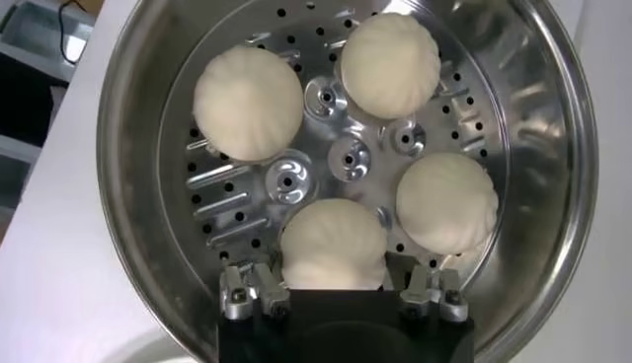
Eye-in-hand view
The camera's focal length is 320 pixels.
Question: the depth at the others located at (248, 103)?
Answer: 20.2 centimetres

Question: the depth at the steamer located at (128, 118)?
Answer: 17.5 centimetres

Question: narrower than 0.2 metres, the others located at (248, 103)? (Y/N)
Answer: Y

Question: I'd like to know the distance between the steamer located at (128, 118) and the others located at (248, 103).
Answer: 6.7 centimetres

